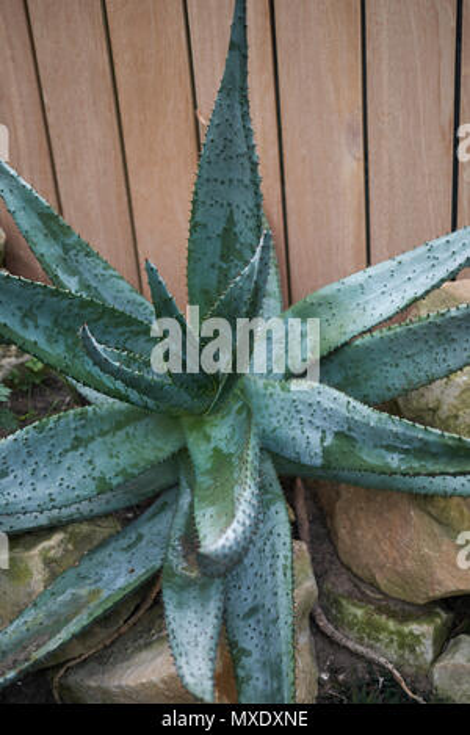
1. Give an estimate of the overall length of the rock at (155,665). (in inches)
12.0 in
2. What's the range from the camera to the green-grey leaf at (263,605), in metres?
1.339 m
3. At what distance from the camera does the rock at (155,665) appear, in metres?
1.410 m
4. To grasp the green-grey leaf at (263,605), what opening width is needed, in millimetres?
73 mm
